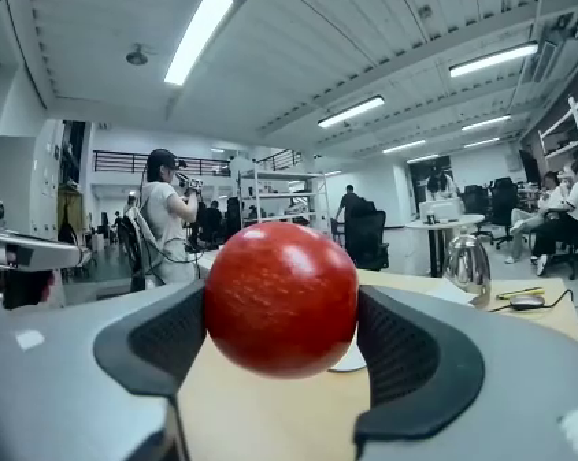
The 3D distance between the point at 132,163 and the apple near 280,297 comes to 8.5 m.
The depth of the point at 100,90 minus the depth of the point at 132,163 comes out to -4.3 m.
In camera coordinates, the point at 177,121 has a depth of 2.9 m.
